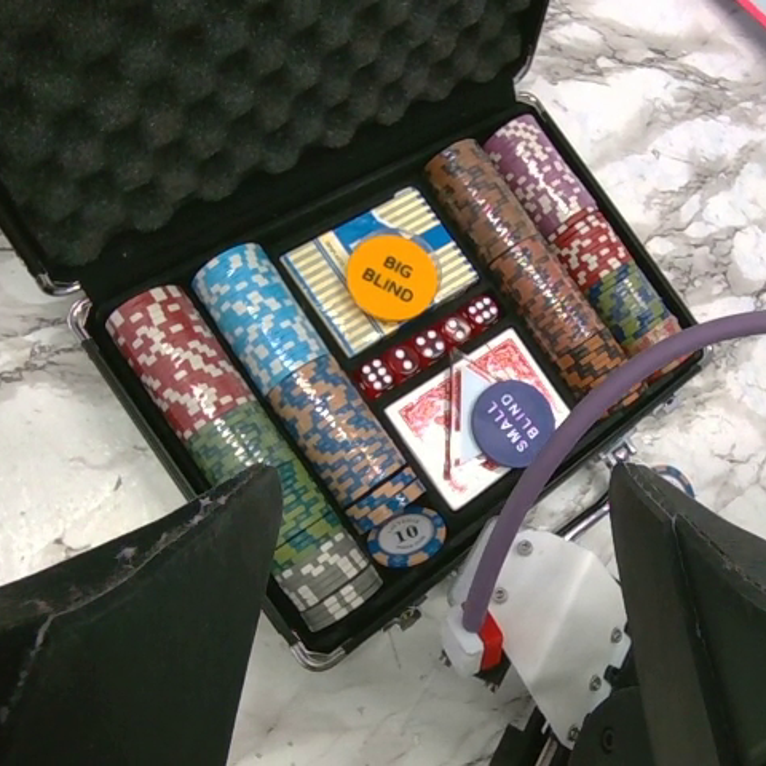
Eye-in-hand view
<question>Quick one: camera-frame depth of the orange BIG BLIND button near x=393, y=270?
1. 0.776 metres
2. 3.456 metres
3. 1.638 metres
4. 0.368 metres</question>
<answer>4</answer>
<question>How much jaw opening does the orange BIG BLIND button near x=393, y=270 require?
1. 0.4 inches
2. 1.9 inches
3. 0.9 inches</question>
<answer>2</answer>
